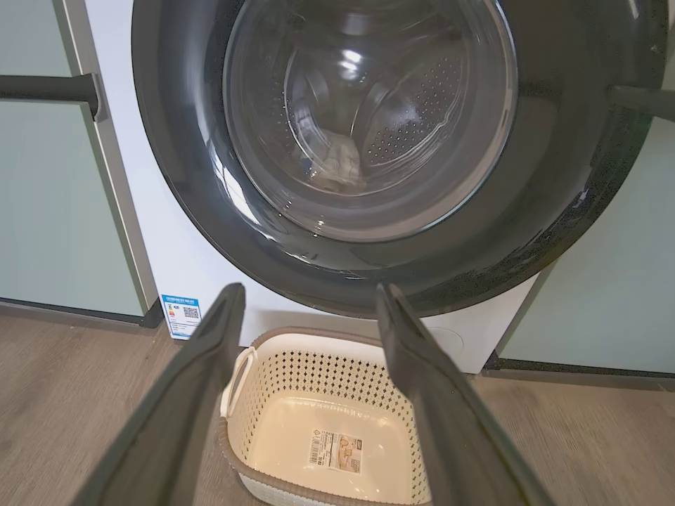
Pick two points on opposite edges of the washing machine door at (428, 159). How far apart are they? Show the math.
True span ≈ 51.9 cm
Edges: (155, 159), (635, 159)
Span in pixels = 635 - 155 = 480 px
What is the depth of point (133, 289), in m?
0.61
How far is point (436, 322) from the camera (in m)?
0.58
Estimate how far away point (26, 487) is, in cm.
49.9
